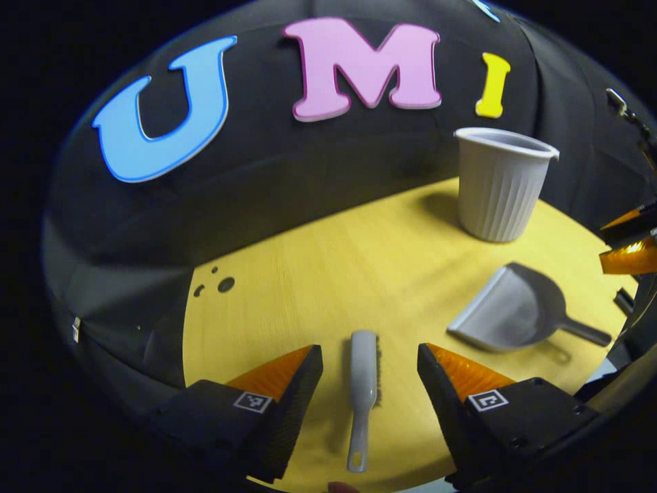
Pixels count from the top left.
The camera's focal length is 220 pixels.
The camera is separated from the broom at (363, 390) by 0.203 meters.
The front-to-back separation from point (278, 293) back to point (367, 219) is 0.127 meters.
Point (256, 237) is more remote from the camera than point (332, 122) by 0.147 meters.
